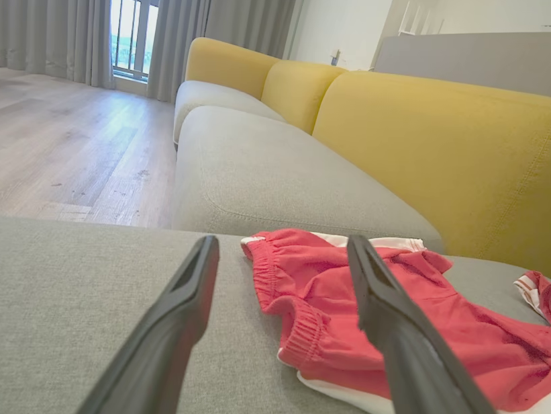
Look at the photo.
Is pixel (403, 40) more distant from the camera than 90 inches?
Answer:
no
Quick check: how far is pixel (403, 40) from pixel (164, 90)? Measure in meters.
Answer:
approximately 2.502 meters
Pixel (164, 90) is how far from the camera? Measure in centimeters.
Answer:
approximately 334.8 centimeters
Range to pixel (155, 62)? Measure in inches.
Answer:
approximately 127.6 inches
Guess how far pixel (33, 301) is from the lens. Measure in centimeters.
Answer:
approximately 21.9 centimeters
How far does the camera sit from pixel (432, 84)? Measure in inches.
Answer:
approximately 39.1 inches
